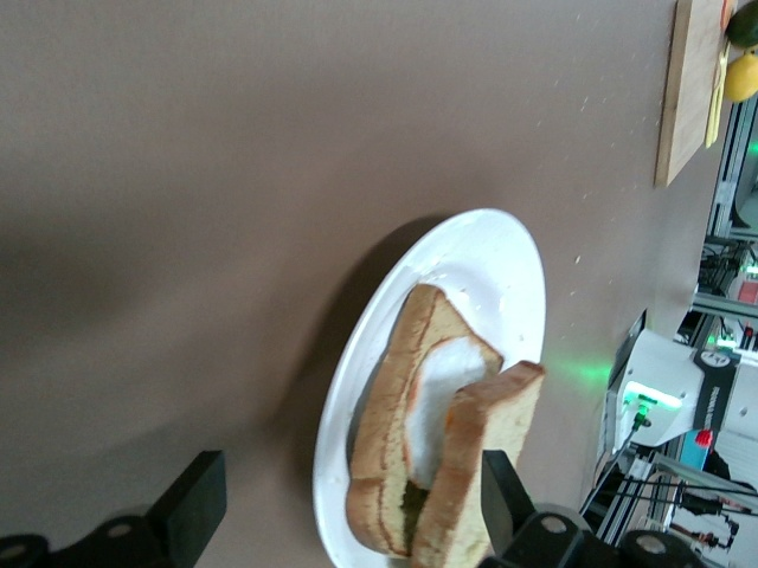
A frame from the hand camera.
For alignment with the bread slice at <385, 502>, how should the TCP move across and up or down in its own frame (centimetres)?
Right: 1.2 centimetres, down: 5.4 centimetres

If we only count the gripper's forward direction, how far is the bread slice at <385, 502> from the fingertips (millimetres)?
67 millimetres

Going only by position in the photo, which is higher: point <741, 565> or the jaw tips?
The jaw tips

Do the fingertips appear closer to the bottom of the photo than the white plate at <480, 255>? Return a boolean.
True

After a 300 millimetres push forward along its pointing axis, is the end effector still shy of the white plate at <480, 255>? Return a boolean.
False

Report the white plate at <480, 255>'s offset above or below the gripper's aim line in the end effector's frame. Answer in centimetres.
Up: 7.3 centimetres

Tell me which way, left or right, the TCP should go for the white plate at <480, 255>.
Right

